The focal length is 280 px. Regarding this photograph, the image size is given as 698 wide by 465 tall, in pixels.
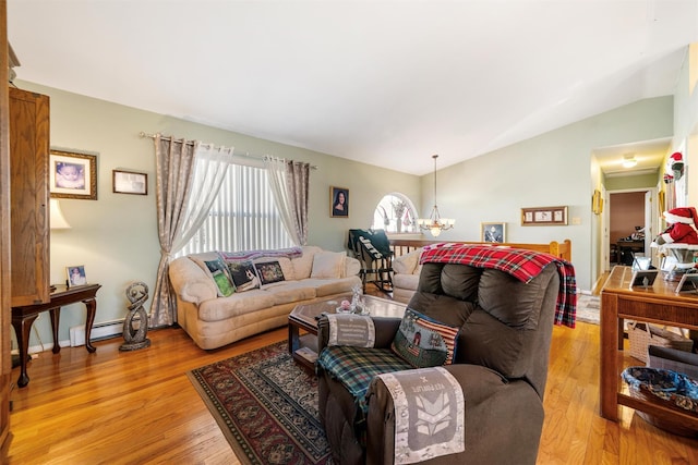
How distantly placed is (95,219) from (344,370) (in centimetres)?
312

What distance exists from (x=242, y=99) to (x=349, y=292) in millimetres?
2768

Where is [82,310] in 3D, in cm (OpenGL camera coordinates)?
(-271, -80, -281)

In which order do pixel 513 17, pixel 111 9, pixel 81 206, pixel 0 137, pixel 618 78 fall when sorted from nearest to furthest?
pixel 0 137, pixel 111 9, pixel 513 17, pixel 81 206, pixel 618 78

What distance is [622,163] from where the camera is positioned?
18.3ft

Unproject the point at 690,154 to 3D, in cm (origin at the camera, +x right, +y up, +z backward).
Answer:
(351, 81, -284)

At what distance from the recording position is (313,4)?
202 cm

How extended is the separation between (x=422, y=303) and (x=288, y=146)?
11.7ft

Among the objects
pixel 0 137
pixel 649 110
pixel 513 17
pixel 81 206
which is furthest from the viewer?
pixel 649 110

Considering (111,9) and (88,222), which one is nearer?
(111,9)

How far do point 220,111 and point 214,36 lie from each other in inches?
47.4

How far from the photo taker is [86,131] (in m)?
2.80

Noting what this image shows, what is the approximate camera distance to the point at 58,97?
267 cm

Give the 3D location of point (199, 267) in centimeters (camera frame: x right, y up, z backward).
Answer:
(-162, -38, -299)

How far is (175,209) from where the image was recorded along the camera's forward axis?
129 inches

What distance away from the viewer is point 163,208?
10.6 feet

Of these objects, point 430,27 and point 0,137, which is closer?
point 0,137

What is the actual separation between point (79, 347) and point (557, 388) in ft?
13.9

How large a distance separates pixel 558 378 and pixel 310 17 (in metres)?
3.40

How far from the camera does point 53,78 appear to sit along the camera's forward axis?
100 inches

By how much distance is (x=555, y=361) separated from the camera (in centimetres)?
247

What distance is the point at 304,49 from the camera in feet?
7.95

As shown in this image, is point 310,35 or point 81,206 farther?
point 81,206
